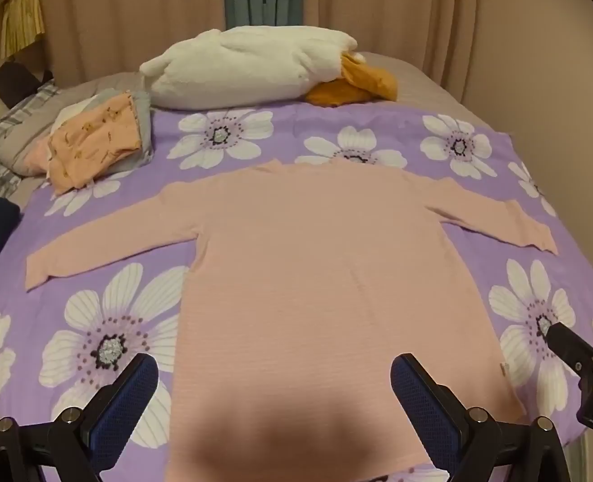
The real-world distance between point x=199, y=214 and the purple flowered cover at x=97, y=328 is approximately 23.1 centimetres.
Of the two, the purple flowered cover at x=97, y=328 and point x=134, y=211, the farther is point x=134, y=211.
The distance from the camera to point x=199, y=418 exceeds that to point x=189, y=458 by 3.1 centimetres.
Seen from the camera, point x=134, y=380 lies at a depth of 7.7 centimetres.
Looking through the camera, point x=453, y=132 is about 59.5 centimetres away.
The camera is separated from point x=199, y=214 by 41.9 centimetres.
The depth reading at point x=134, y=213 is 42.8 centimetres.
